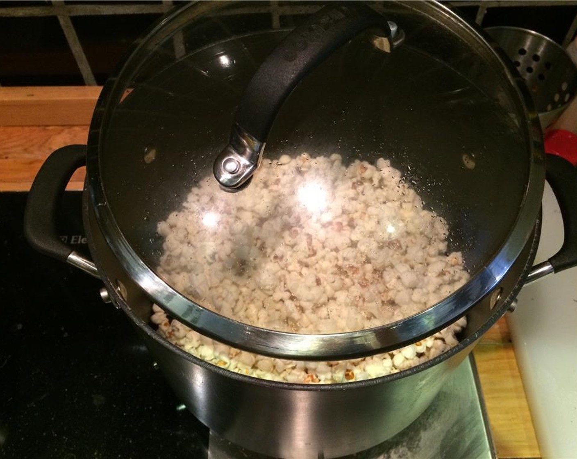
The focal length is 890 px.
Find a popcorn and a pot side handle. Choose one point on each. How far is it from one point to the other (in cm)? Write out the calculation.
Popcorn: at (310, 264), depth ≈ 54.2 cm
Pot side handle: at (50, 204), depth ≈ 54.6 cm
Gap across the image ≈ 16.3 cm
Depth gap = 54.6 - 54.2 = 0.4 cm
Straight-line distance = sqrt(gap across the image^2 + depth gap^2) = sqrt(16.3^2 + 0.4^2) = 16.3 cm
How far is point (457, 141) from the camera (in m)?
0.56
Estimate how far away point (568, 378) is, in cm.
66.0
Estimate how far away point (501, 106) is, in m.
0.54
